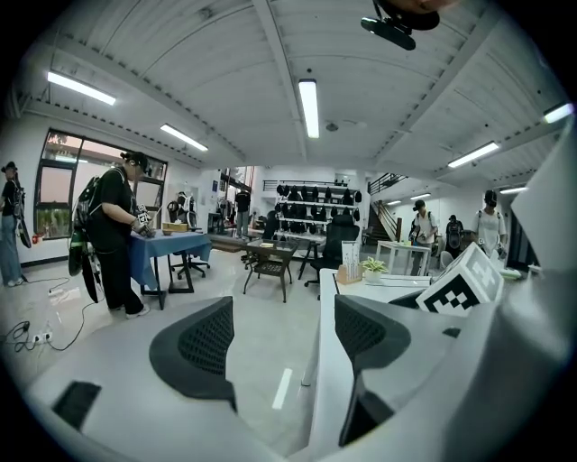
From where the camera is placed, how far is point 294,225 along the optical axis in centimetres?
327.2

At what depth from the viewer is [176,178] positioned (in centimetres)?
349.3

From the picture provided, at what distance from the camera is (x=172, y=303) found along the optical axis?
115.8 cm

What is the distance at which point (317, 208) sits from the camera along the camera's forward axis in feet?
10.443

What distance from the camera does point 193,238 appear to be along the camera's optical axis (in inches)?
51.70

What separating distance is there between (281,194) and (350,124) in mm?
2062

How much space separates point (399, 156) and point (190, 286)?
5021mm

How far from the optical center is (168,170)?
3.192 m

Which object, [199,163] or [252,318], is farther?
[199,163]

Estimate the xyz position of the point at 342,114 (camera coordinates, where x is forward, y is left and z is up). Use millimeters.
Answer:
(1833, -945, 2024)

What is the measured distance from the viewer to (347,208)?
2915 mm

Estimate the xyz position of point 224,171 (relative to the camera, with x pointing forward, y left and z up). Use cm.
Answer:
(534.1, 274.2, 257.9)

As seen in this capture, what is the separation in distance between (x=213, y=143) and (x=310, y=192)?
286.0 centimetres

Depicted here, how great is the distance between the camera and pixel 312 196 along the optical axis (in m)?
3.156

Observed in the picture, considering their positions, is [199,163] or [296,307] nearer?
[296,307]

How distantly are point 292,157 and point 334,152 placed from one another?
3.985ft

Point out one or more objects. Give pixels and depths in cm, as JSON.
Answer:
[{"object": "blue table", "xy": [166, 245], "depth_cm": 97.9}]
